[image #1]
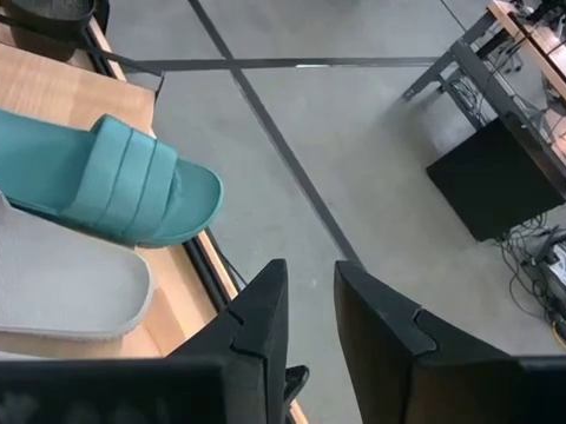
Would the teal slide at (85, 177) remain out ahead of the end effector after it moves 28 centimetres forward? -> No.
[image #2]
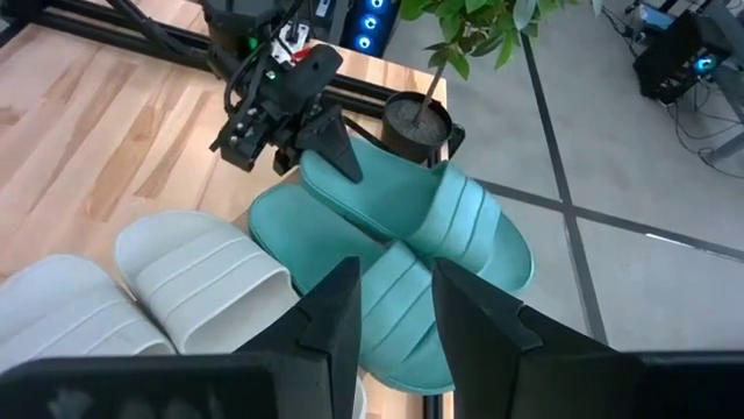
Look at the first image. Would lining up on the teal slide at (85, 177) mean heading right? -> No.
